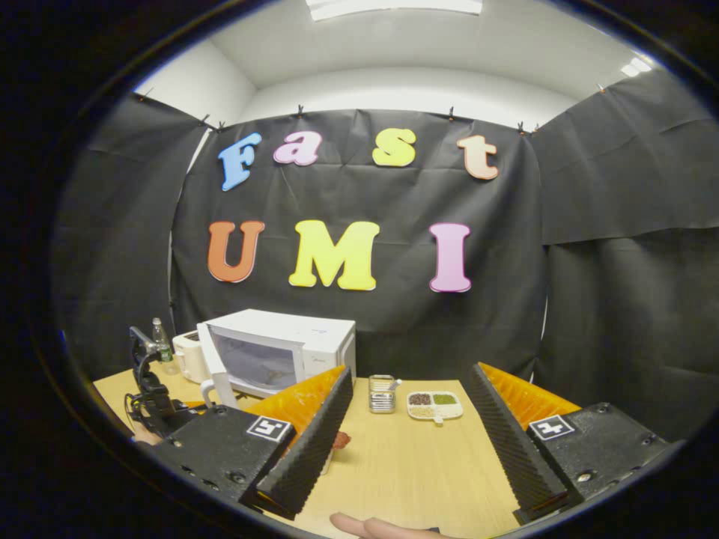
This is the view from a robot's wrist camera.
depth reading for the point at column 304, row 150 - 1017 mm.
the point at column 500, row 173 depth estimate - 924 mm.
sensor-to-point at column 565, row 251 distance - 728 mm.
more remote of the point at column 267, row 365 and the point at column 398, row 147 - The point at column 398, row 147.
